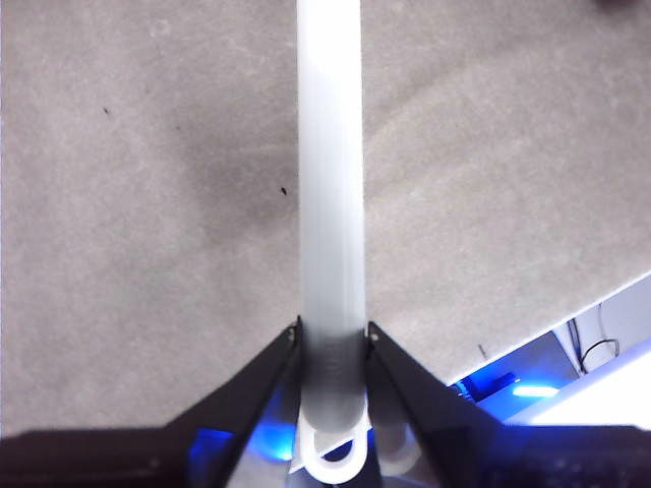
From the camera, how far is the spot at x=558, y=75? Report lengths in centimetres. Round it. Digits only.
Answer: 32
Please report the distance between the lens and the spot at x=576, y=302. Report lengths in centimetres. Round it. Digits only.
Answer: 29
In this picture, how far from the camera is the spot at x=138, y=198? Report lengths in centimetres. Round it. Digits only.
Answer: 29
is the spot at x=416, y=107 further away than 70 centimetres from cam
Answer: no
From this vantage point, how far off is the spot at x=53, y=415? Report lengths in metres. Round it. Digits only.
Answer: 0.26
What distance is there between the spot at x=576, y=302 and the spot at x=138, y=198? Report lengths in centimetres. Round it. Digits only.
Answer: 28
